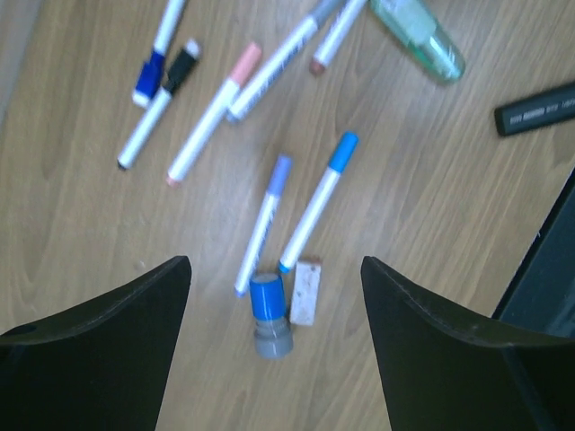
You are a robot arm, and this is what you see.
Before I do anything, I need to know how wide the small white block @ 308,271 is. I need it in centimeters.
1.9

